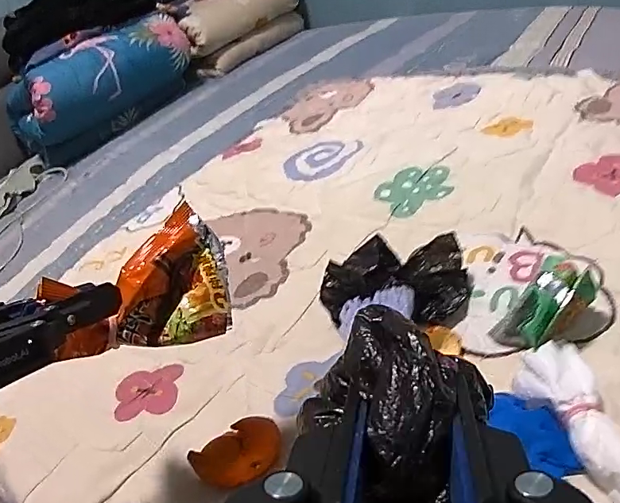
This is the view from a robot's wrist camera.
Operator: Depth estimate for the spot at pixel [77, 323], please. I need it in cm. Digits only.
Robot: 23.9
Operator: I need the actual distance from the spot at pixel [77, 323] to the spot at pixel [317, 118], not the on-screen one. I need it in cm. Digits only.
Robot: 67.6
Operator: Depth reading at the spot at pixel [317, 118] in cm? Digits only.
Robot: 84.4
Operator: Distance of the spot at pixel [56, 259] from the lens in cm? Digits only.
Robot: 88.1
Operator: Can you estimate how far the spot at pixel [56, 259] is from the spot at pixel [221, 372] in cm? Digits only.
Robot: 62.8
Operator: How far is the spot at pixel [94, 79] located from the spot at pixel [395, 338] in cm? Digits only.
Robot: 154.6
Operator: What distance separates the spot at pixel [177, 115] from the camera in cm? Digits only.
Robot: 144.9
